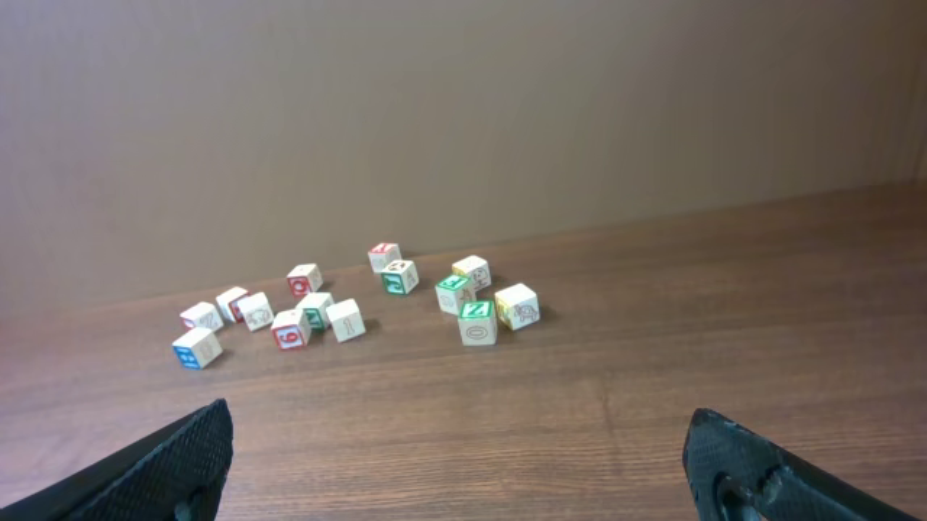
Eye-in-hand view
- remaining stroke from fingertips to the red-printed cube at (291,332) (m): 0.338
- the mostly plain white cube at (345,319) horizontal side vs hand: left
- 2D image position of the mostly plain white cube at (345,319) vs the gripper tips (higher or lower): higher
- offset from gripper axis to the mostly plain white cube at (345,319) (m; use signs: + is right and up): (-0.118, -0.182)
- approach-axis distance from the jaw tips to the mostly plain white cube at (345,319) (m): 0.336
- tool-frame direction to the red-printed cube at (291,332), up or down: down
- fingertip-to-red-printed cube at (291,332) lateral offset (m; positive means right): -0.175
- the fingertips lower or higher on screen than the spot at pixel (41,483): higher
